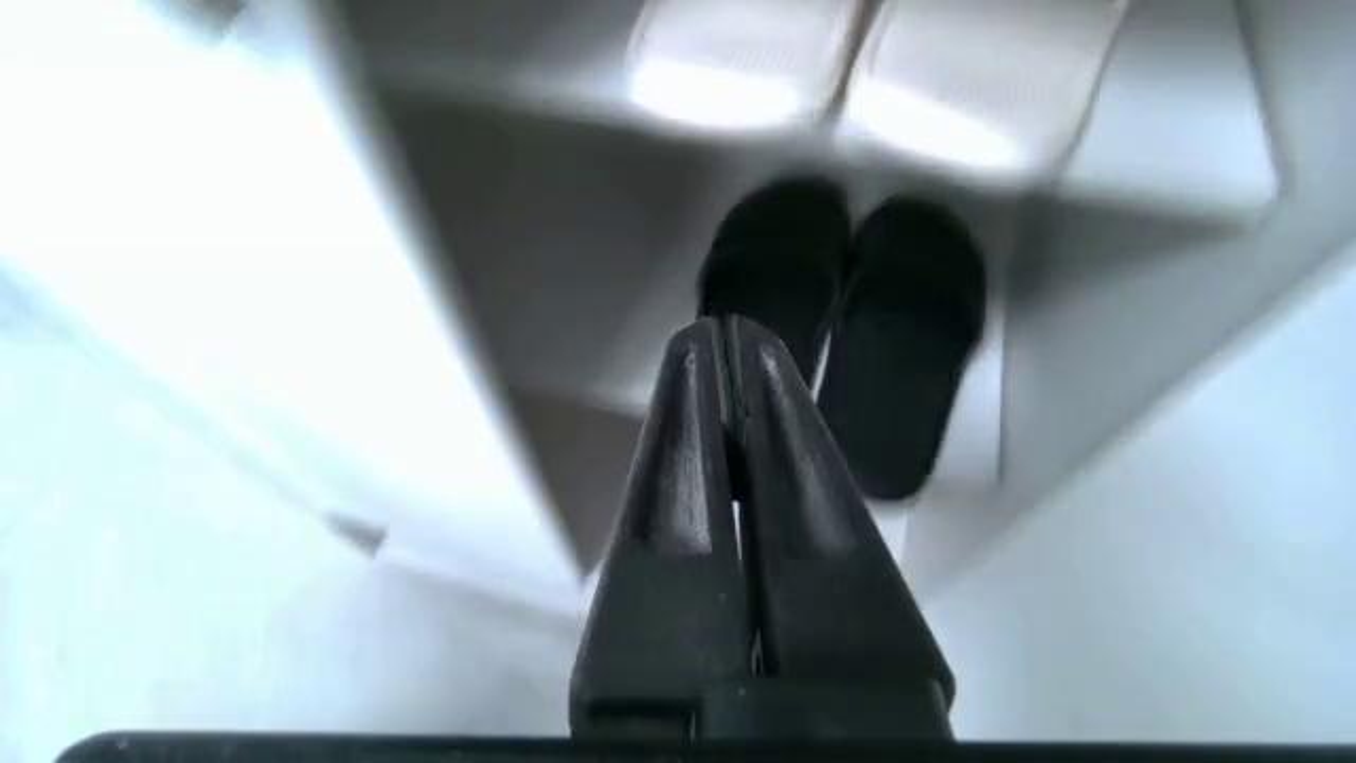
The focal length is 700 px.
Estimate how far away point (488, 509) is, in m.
0.531
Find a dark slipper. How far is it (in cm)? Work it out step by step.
Position in the image: (912, 316)
Edges: (834, 336), (964, 365)
Span in pixels = sqrt((964 - 834)**2 + (365 - 336)**2) = 133 px
Real span ~ 8.1 cm
Depth = focal length * real span / span in pixels = 700 * 8.1 / 133 = 42.6 cm
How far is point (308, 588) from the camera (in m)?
0.767
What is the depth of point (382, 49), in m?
0.263
